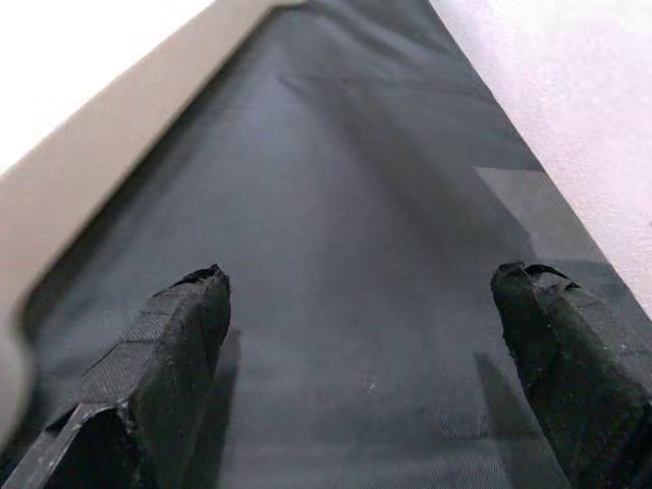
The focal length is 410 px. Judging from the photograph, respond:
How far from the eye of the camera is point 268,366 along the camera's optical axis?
11.8 cm

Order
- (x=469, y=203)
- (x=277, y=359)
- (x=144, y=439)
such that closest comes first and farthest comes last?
(x=144, y=439) → (x=277, y=359) → (x=469, y=203)

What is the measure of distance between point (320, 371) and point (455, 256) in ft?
0.229

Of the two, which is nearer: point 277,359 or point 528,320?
point 528,320

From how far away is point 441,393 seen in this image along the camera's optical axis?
0.116m

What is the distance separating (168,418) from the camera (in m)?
0.068

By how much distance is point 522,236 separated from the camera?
169mm

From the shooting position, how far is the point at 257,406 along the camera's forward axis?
10.9 cm

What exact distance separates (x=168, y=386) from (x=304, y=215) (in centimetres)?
10.1

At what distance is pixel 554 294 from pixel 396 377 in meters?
0.054

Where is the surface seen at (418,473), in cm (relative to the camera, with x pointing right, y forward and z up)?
(2.3, 10.1, -5.8)

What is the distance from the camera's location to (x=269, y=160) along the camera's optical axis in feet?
0.597

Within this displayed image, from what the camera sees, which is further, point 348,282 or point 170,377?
point 348,282

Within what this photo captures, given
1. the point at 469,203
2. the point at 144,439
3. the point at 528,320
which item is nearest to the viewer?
the point at 144,439

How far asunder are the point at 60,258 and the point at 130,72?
0.234ft

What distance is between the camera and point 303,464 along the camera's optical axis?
0.100 metres

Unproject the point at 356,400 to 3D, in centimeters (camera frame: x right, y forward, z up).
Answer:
(0.8, 11.2, -4.4)

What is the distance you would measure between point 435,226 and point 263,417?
0.315 ft

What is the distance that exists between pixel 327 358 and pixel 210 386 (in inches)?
1.60

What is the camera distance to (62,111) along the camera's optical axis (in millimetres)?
124

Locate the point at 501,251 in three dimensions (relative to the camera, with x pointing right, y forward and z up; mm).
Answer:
(69, 160, -4)

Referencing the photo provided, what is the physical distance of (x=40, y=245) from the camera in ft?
0.372

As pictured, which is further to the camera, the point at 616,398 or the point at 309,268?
the point at 309,268
